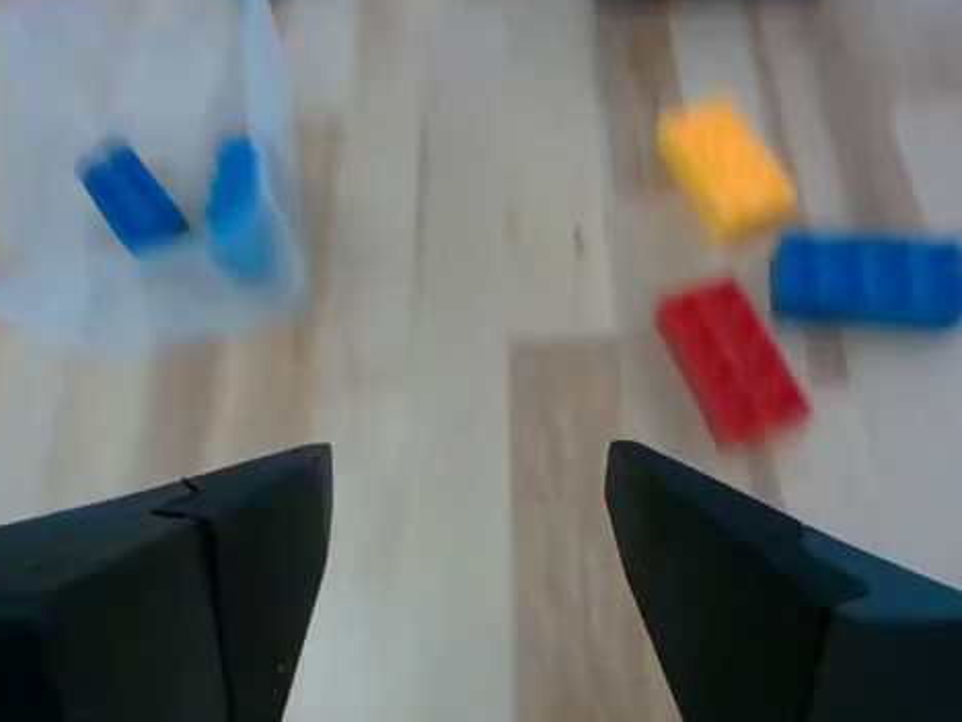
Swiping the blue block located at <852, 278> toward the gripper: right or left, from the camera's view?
left
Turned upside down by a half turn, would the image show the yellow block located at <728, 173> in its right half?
no
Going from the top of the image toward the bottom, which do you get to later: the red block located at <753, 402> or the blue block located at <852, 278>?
the red block
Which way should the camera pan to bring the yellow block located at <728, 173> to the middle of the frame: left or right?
right
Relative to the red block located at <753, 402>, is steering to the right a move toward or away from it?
toward
